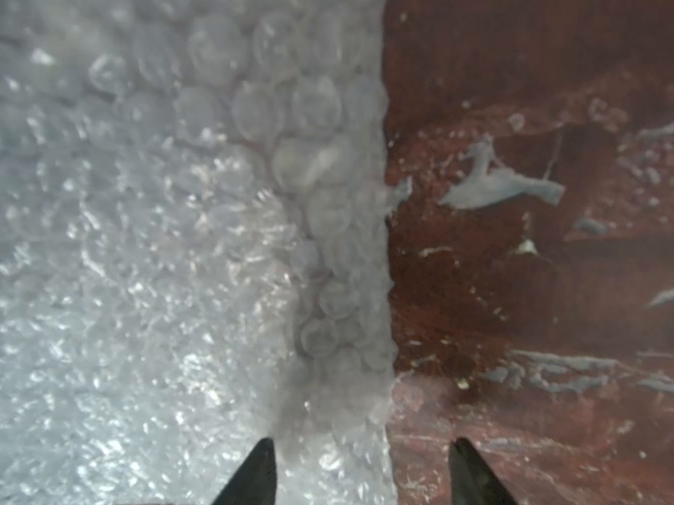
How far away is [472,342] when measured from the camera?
8.9 cm

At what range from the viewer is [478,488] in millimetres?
71

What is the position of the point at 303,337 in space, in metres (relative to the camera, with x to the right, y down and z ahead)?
(-0.009, 0.022, 0.095)

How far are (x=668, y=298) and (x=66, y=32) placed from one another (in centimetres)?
14.6

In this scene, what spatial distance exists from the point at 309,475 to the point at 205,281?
2.83 inches

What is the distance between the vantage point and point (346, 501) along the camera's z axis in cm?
11.8

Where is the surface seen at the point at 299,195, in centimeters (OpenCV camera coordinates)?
(-0.8, -1.2, 8.0)

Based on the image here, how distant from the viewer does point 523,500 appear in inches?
4.35

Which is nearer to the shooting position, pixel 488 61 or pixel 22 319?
pixel 488 61

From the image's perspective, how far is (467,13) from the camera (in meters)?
0.062

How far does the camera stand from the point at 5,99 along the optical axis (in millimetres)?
81

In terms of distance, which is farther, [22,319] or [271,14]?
[22,319]

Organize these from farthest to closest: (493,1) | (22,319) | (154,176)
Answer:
(22,319)
(154,176)
(493,1)

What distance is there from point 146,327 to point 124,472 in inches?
2.65

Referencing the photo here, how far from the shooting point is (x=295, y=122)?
7.4 centimetres

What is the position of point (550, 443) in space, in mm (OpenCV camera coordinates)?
(67, 56, 99)

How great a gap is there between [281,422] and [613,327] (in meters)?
0.099

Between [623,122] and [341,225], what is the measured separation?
0.062m

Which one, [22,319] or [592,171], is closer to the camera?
[592,171]

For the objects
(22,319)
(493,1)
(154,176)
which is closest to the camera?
(493,1)

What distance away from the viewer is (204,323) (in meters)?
0.098

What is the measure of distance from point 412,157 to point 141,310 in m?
0.083

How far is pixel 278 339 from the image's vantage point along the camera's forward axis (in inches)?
3.80
